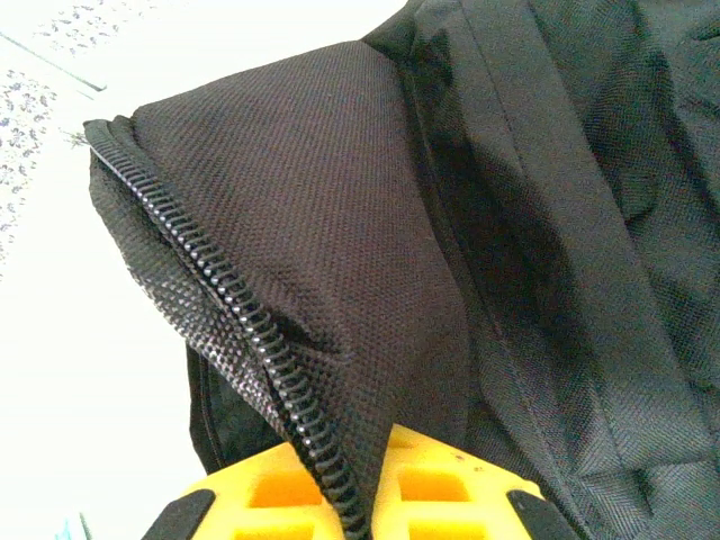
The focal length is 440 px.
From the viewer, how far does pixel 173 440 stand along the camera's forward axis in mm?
429

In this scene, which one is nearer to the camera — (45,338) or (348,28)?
(348,28)

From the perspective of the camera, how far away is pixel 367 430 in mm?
65

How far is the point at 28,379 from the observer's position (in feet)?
2.00

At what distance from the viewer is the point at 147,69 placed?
63.6cm

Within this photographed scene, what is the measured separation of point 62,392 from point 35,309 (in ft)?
0.56

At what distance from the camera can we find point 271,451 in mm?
76

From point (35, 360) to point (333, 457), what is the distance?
0.72 meters

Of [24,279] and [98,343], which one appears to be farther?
[24,279]

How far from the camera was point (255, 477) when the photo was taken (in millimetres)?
68

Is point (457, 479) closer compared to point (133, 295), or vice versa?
point (457, 479)

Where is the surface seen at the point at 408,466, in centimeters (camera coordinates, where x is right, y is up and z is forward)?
(0.8, -3.1, 7.1)

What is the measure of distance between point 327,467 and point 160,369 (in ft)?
1.52

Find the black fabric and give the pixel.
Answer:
(338,225)

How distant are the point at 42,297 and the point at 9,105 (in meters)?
0.29

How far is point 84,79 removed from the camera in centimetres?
71.9

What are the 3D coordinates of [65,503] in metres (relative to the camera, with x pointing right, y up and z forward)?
(-0.335, -0.260, 0.497)

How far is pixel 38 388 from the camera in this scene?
589 mm
